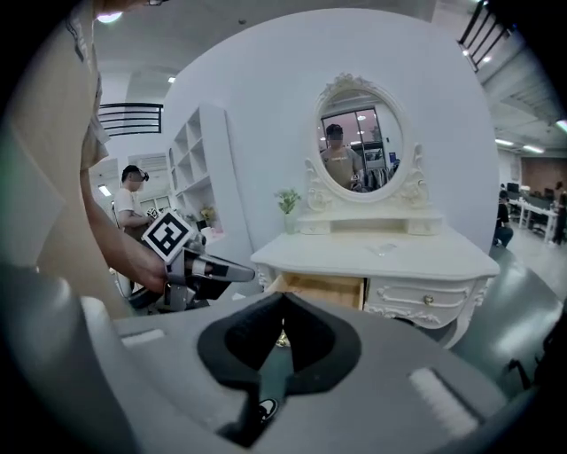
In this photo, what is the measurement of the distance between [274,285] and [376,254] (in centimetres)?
40.8

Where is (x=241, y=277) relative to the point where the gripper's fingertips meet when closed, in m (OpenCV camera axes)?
(-0.062, 0.033, 0.107)

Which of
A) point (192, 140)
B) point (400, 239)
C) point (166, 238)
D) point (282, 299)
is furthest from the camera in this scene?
point (192, 140)

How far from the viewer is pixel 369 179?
2.082ft

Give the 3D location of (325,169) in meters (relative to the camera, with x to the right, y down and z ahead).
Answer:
(0.248, -0.324, 0.708)

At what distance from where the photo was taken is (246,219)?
1.237m

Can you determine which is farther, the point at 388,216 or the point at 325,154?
the point at 325,154

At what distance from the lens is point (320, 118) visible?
63.5 centimetres

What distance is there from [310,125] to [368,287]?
858 mm

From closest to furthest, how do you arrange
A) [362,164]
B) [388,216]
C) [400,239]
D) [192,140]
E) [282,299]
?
[282,299] → [400,239] → [388,216] → [362,164] → [192,140]

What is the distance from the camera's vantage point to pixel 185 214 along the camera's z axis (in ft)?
4.954

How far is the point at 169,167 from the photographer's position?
4.555 ft

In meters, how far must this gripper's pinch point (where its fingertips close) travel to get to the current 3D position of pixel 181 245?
0.158

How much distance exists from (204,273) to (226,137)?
1282mm

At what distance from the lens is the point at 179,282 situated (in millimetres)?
167

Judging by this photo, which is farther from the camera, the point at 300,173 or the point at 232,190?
the point at 232,190

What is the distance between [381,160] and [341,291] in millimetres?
685

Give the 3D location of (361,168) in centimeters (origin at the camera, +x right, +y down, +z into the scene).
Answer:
(43.8, -31.9, 64.4)

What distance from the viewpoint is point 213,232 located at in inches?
45.41

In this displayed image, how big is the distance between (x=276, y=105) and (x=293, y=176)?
52.4 cm

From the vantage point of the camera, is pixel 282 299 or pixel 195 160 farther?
pixel 195 160

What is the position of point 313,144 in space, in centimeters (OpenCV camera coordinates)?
(18.0, -47.8, 69.2)

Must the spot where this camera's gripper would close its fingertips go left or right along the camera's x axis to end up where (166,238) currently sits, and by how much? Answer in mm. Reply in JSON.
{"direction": "left", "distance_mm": 168}

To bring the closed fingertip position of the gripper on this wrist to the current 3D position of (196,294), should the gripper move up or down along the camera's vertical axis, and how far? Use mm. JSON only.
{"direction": "down", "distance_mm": 61}

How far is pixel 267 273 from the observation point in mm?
611

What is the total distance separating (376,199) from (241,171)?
40.72 inches

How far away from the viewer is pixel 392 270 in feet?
1.058
